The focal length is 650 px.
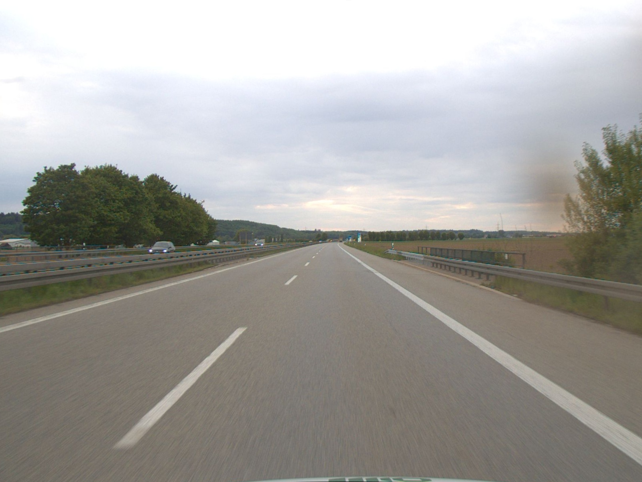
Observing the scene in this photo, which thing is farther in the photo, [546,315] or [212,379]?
[546,315]

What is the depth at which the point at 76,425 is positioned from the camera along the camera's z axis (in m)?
5.49

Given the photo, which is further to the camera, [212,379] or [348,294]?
[348,294]

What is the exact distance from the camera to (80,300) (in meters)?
16.8

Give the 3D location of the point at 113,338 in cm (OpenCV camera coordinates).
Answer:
(-325, 147, 1033)

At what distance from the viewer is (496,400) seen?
6.35 m

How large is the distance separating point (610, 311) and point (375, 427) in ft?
32.2

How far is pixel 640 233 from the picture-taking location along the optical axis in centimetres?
1690

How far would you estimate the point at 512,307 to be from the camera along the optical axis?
624 inches

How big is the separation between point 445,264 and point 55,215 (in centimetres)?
5247

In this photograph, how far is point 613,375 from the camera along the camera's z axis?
7530 mm

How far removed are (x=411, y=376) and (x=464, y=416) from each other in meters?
1.72

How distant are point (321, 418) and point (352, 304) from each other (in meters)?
10.5

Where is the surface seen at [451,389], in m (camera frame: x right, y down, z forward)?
(1.38, 1.50, 6.82)

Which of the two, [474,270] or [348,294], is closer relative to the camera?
[348,294]

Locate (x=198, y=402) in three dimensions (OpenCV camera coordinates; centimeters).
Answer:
(-116, 147, 624)

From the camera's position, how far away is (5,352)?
29.3 feet

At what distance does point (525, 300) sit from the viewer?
17.7 metres

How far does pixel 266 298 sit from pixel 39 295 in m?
5.58

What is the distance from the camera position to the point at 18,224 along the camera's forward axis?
7010 centimetres

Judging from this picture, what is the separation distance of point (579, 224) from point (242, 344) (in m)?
21.6

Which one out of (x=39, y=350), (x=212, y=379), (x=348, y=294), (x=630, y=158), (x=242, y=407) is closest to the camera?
(x=242, y=407)

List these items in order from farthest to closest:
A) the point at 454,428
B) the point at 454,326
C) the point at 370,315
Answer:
the point at 370,315
the point at 454,326
the point at 454,428
